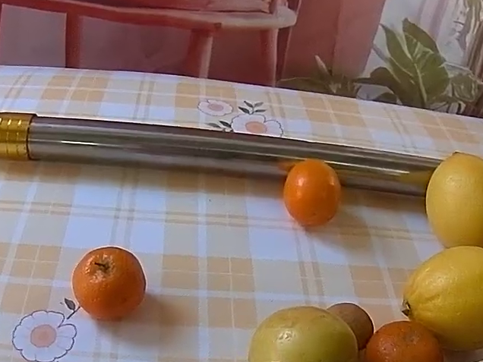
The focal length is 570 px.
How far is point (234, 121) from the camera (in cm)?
41.9
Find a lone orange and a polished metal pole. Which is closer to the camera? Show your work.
Lone orange: pixel (109, 281), depth ≈ 25.5 cm
Polished metal pole: pixel (199, 143), depth ≈ 34.8 cm
Comparison: 25.5 < 34.8
Closer to the camera: lone orange
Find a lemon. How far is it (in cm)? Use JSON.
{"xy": [462, 297], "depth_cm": 26.0}
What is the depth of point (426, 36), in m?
0.72
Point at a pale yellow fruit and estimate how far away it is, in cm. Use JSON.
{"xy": [301, 344], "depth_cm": 22.8}
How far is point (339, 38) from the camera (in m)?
0.73
